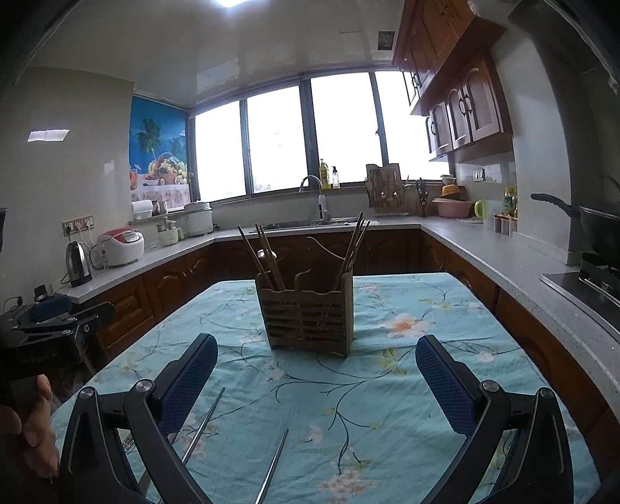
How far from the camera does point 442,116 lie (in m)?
1.33

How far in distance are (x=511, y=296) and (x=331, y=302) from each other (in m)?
0.40

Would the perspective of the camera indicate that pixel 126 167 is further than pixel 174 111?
No

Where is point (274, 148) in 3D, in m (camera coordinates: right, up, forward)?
(-0.415, 1.212, 2.247)

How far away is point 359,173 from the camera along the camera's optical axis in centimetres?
221.2

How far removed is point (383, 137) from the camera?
206.8 cm

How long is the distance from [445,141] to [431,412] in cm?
186.5

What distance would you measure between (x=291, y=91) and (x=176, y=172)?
146.2 centimetres

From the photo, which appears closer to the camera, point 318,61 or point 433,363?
point 433,363

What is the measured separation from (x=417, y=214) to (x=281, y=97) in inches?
71.97

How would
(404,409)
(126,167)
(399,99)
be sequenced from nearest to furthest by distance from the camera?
(404,409), (126,167), (399,99)

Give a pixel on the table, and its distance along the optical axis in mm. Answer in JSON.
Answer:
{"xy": [426, 310], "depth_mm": 430}

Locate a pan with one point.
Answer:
[593,229]

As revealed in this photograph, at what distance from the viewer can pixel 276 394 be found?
0.28 metres

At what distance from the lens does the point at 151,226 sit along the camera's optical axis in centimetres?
162.7

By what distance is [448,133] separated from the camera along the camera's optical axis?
1.31 meters

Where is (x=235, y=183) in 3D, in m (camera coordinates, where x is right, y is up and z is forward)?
(-0.854, 0.883, 2.386)

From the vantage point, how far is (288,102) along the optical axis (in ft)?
6.77

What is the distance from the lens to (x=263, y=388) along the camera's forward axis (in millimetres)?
290
